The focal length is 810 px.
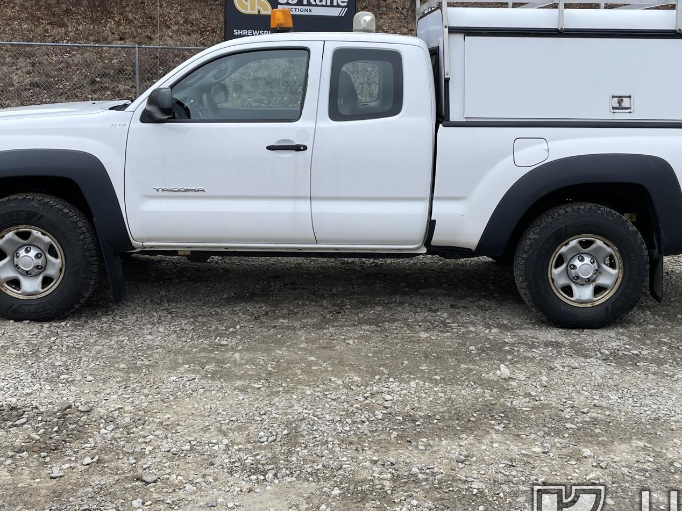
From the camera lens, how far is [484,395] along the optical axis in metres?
4.42

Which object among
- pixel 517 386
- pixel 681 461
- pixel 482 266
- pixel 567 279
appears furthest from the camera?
pixel 482 266

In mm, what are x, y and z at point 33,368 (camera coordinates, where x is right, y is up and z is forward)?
(-1769, -645, 4755)

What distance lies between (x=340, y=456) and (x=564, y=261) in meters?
2.35

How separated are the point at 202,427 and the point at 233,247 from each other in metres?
1.63

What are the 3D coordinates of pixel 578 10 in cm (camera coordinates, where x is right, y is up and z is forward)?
(152, 156, 507)

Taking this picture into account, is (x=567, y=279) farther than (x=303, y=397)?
Yes

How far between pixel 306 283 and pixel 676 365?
9.26 ft

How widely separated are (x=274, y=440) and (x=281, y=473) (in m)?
0.30

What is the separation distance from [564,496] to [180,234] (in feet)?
9.78

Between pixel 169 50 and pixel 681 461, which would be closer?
pixel 681 461

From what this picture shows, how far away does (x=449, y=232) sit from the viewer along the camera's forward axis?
533 cm

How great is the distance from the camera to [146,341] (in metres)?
5.21

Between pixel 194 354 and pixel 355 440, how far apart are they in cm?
146

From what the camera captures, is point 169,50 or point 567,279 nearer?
point 567,279

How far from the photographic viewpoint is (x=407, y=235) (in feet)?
17.5

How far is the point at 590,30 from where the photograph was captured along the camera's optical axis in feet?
16.7

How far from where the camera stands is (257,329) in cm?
543

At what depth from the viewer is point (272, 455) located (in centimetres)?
379

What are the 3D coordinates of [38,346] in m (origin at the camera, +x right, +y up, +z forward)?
(-1.86, -0.56, 5.08)

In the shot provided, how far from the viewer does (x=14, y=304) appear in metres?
5.40

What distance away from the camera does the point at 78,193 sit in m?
5.48

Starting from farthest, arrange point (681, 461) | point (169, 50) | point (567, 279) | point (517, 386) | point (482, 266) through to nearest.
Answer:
1. point (169, 50)
2. point (482, 266)
3. point (567, 279)
4. point (517, 386)
5. point (681, 461)
